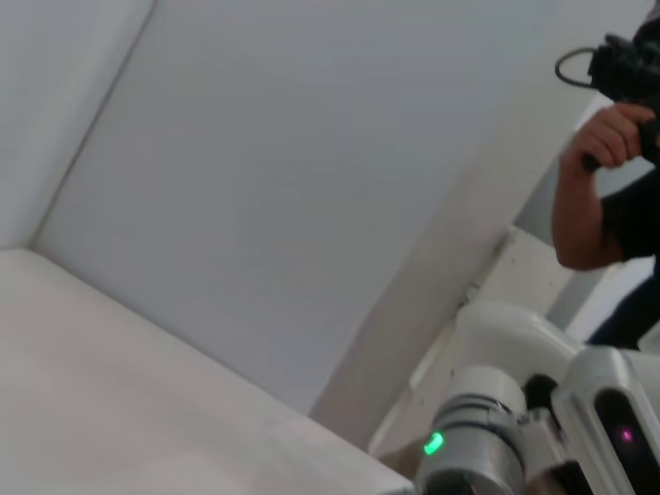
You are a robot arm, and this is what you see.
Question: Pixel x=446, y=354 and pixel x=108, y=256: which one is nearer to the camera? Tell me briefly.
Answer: Pixel x=108, y=256, it seems.

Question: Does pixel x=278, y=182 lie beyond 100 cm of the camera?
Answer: No

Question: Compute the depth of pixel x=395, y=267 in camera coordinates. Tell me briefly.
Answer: Somewhere near 66.5 cm.

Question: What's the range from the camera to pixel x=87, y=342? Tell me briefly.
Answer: Pixel x=87, y=342 sits about 60.4 cm away.

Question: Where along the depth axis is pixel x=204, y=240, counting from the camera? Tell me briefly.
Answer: The depth is 68.2 cm.

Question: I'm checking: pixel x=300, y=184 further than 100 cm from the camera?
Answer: No

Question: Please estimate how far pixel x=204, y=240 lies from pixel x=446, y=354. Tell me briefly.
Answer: It's about 87.1 cm.

